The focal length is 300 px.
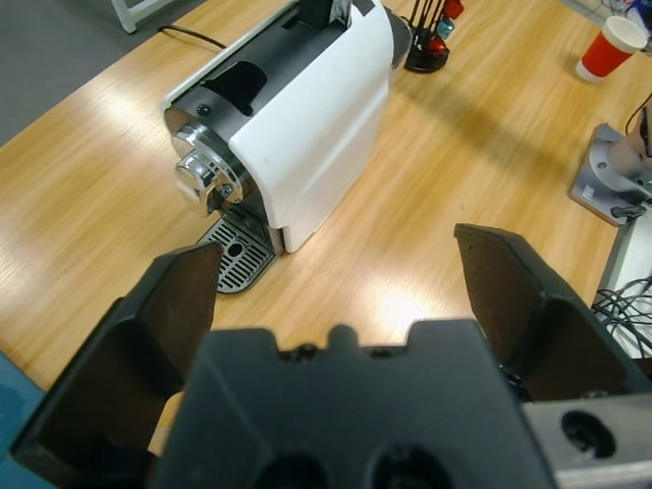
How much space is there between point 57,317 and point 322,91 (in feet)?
1.26

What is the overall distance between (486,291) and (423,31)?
59.0 centimetres

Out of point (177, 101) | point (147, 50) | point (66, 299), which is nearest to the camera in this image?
point (177, 101)

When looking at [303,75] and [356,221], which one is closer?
[303,75]

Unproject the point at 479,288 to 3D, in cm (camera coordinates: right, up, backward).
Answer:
(5.0, -0.8, -10.3)

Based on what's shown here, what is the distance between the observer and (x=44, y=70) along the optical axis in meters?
1.33

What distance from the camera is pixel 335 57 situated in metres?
0.23

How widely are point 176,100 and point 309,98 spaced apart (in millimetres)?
92

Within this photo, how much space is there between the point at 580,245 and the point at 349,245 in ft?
1.15

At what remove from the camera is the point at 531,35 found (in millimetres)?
595

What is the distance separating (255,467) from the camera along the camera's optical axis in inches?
1.57

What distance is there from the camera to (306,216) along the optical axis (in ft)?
1.11

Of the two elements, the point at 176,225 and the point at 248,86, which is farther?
the point at 176,225

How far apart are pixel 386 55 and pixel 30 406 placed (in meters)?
0.51

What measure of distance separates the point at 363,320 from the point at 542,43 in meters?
0.67

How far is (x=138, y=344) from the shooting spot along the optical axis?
2.94 inches

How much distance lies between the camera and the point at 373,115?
0.32 metres

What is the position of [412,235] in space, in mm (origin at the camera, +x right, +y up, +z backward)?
(112, 40, -427)

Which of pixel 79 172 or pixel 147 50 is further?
pixel 147 50

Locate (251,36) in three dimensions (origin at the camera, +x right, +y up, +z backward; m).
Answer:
(-0.063, 0.174, -0.230)

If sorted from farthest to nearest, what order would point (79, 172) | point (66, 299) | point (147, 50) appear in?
1. point (147, 50)
2. point (79, 172)
3. point (66, 299)

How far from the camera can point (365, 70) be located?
25.7 centimetres

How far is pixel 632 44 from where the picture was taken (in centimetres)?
47.9
